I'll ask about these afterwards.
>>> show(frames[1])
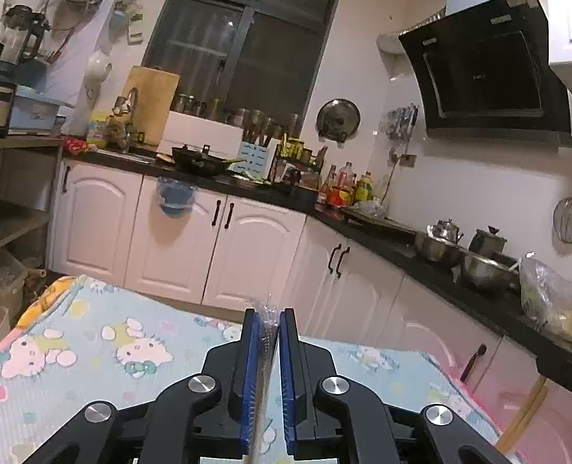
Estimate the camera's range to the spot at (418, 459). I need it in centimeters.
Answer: 5.9
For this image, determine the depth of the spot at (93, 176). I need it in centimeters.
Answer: 135.1
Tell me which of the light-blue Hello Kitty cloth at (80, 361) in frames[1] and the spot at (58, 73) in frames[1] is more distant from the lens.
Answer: spot at (58, 73) in frames[1]
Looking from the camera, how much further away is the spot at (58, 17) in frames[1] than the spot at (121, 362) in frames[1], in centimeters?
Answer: 82.0
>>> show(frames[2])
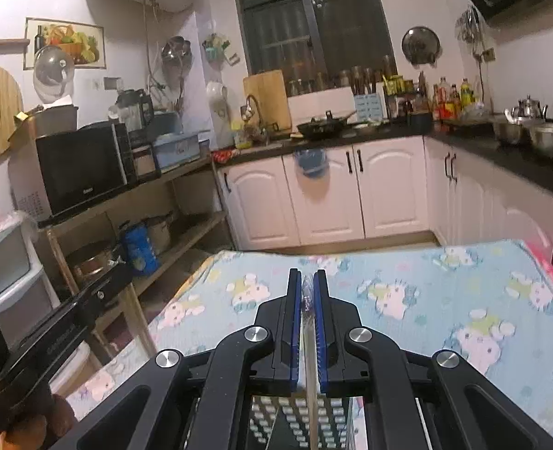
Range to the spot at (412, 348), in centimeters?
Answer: 33.5
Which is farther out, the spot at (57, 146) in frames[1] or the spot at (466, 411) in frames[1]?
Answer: spot at (57, 146) in frames[1]
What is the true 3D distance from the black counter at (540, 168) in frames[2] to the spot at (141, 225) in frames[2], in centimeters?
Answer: 134.2
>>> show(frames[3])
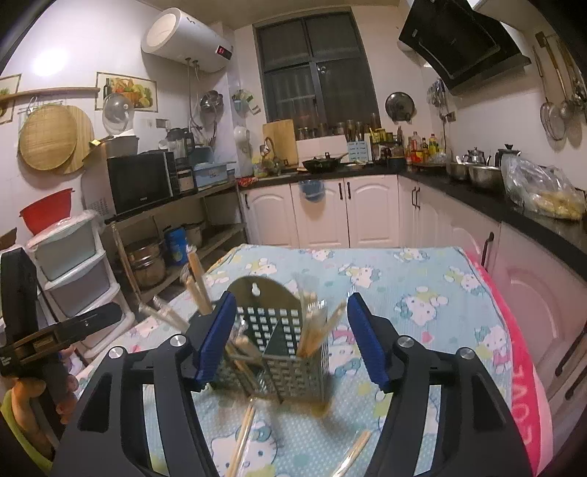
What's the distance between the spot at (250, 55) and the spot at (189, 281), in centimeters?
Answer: 265.1
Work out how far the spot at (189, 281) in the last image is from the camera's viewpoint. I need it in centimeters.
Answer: 20.0
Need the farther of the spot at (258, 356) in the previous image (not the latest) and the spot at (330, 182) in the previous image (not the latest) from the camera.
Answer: spot at (330, 182) in the previous image (not the latest)
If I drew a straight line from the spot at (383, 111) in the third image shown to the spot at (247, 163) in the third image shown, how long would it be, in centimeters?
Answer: 145.9
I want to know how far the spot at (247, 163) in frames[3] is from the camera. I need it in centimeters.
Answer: 216.7
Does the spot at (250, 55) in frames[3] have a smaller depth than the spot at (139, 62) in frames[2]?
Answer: no
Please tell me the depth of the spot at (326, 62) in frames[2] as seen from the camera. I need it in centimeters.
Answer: 192.3
